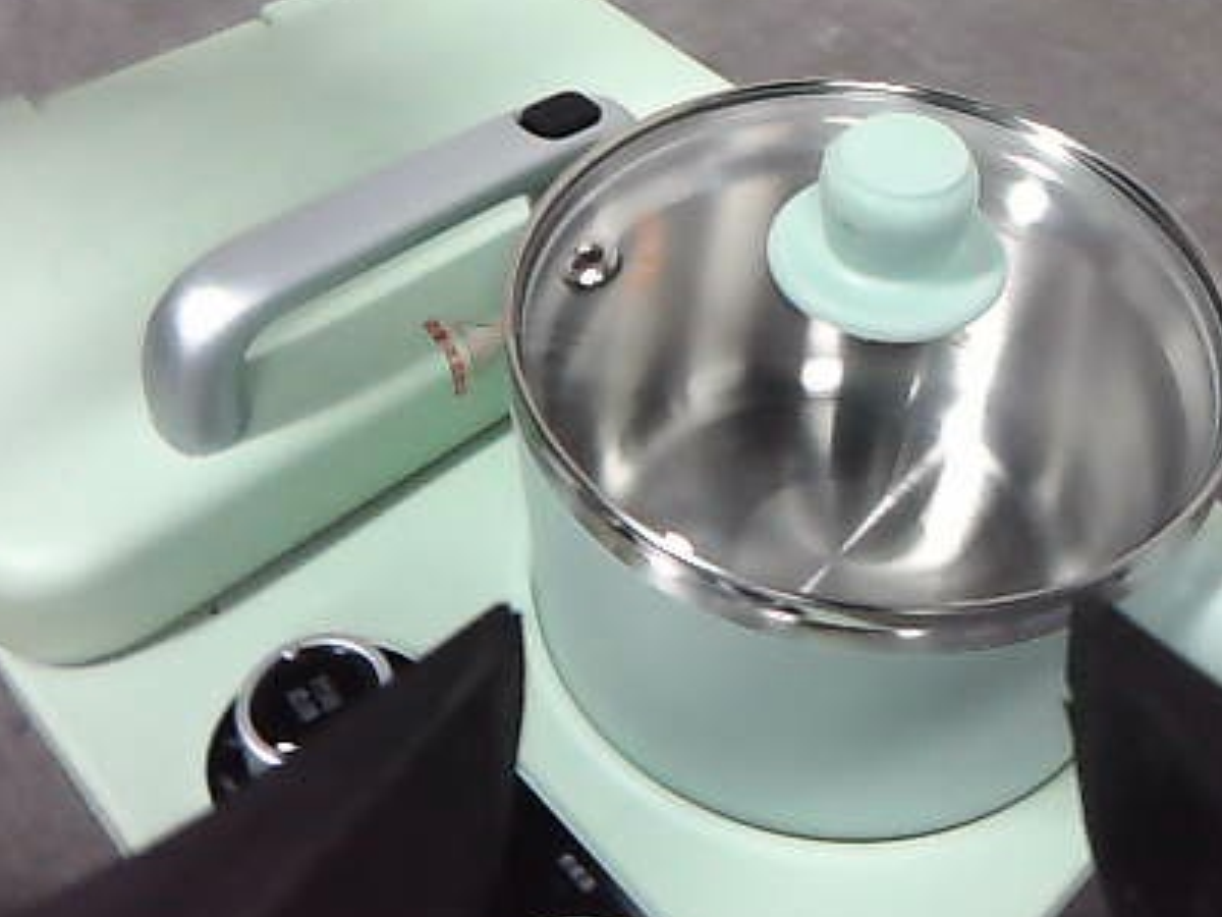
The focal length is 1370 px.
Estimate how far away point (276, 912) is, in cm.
7.6
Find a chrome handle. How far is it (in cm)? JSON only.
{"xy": [328, 267], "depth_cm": 32.2}
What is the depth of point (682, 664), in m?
0.27
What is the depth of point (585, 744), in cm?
31.6
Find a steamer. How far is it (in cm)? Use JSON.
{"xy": [798, 704], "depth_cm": 26.6}
